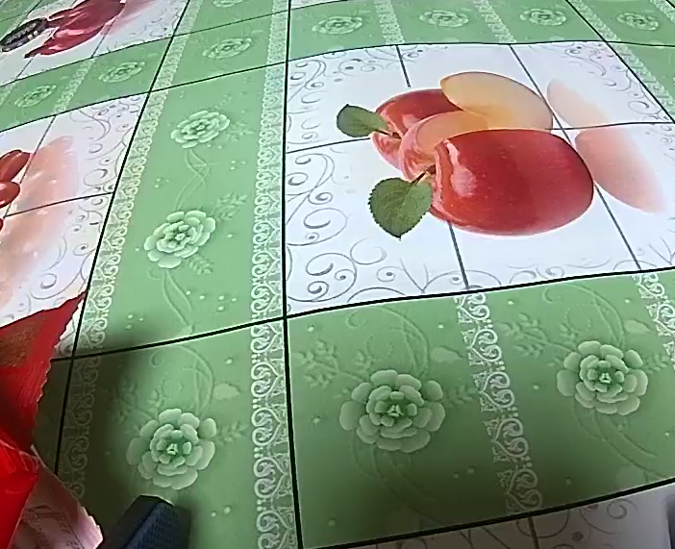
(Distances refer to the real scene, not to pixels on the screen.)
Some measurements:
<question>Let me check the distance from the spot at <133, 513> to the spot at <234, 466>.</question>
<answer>2.8 cm</answer>
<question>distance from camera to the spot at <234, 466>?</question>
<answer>12.1 cm</answer>
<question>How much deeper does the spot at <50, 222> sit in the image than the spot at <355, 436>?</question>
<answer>6.5 cm</answer>
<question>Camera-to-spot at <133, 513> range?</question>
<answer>9.9 cm</answer>
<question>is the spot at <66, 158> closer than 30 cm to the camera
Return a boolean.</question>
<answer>true</answer>
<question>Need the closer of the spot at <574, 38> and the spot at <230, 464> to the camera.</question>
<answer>the spot at <230, 464></answer>
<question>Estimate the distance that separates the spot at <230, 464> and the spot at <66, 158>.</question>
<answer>15.2 cm</answer>
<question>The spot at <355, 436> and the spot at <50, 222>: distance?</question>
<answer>13.4 cm</answer>
